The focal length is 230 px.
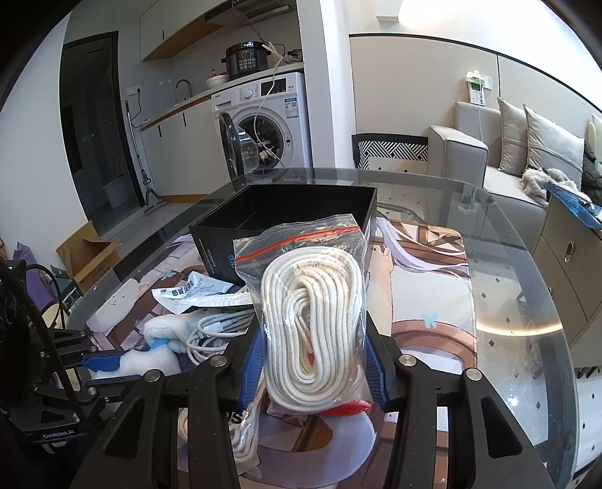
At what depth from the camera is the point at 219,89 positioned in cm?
107.2

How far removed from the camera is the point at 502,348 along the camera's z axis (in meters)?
0.142

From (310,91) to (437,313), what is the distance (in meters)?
1.159

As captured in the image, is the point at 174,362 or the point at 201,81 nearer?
the point at 174,362

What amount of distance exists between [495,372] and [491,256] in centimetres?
17.8

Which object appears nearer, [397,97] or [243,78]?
[243,78]

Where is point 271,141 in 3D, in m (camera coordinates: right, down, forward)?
(-0.225, -0.655, 1.137)

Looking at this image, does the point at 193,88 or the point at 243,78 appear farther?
the point at 193,88

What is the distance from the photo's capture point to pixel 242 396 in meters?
0.065

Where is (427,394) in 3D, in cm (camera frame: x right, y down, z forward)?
(3.7, 4.3, 5.8)

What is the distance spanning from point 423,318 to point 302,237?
0.442 feet

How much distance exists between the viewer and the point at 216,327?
0.518 feet

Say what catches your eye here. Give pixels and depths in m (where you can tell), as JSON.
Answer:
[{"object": "glass tabletop", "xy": [526, 338]}, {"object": "open black cardboard box", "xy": [285, 210], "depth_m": 0.300}]

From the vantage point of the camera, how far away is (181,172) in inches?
65.33

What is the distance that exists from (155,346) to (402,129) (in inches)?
65.88

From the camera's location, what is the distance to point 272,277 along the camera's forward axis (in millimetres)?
115

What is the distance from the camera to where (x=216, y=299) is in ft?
0.516

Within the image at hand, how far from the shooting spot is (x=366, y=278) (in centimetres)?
23.3
